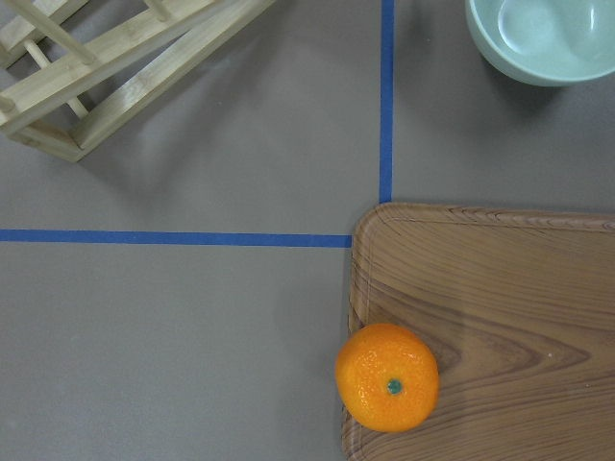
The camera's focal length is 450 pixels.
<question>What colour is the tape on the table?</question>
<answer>Blue</answer>
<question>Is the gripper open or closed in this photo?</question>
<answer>The gripper can't be seen in this photo, so there's no telling whether it is open or closed.</answer>
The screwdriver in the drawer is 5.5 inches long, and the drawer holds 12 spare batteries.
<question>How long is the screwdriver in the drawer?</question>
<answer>The screwdriver in the drawer is 5.5 inches long.</answer>
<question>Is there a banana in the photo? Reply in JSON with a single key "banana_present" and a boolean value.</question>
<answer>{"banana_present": false}</answer>
<question>How far is the wooden rack at (105, 67) from where the picture was taken?</question>
<answer>28.9 cm</answer>
